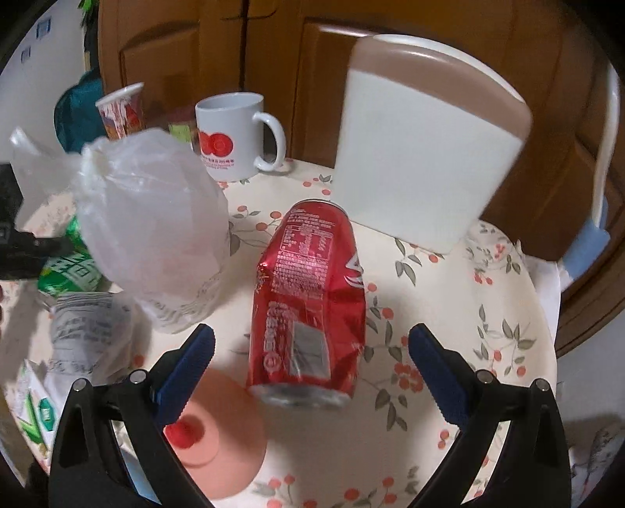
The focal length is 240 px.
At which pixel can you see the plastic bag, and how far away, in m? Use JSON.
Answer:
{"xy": [148, 226], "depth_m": 0.077}

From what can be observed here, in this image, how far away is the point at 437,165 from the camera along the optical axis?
0.537 ft

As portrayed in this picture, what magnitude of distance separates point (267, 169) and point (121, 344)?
24.2 centimetres

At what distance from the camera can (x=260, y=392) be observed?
105 millimetres

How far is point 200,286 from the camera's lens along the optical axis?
0.135m

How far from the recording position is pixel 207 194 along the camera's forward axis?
104mm

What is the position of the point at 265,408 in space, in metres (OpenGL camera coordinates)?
(-0.028, -0.097, -0.134)

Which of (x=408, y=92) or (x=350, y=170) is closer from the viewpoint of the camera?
(x=408, y=92)

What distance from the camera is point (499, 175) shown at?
0.482 ft

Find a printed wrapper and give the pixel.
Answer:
(86,328)

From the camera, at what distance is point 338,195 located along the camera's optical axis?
243 millimetres

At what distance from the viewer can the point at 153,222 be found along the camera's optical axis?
7.8 centimetres

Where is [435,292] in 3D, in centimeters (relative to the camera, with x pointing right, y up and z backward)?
(11.9, -3.0, -20.3)

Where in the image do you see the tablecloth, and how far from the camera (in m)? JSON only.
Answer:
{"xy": [488, 312], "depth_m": 0.191}

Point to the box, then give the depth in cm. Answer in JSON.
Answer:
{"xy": [422, 148], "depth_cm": 16.0}

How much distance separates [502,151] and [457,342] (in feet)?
0.535

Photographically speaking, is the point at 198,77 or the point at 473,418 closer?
the point at 473,418

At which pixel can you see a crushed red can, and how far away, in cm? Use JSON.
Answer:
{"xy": [312, 301], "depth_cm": 13.6}

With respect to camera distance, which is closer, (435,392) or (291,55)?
(435,392)

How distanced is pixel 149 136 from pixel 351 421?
199 millimetres

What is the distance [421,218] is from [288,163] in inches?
7.55

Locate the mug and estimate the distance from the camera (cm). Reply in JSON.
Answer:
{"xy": [231, 136], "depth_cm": 22.9}

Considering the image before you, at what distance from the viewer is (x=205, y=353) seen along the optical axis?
95 mm
